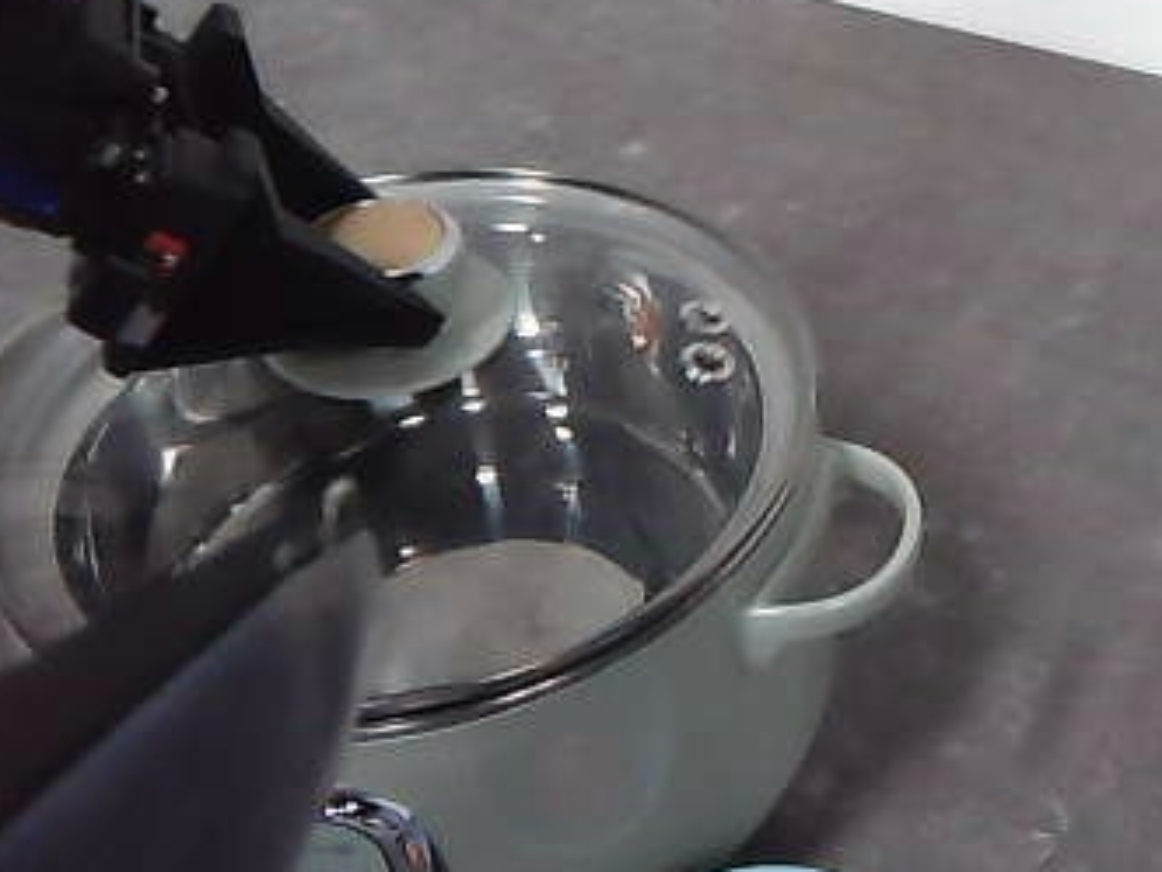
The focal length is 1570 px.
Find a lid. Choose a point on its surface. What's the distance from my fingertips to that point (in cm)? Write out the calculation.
Where the fingertips would meet: at (813, 527), depth ≈ 13.4 cm
Lid: at (558, 492), depth ≈ 54.6 cm
Ahead = object depth − fingertip depth = 54.6 − 13.4 = 41.2 cm
Right of the fingertips ≈ -8.9 cm
Down from the fingertips ≈ 6.8 cm
Straight-line distance = √(ahead² + right² + down²) = √(41.2² + (-8.9)² + 6.8²) = 42.7 cm
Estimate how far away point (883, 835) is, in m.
0.496
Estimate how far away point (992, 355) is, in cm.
68.3
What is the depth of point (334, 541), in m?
0.120
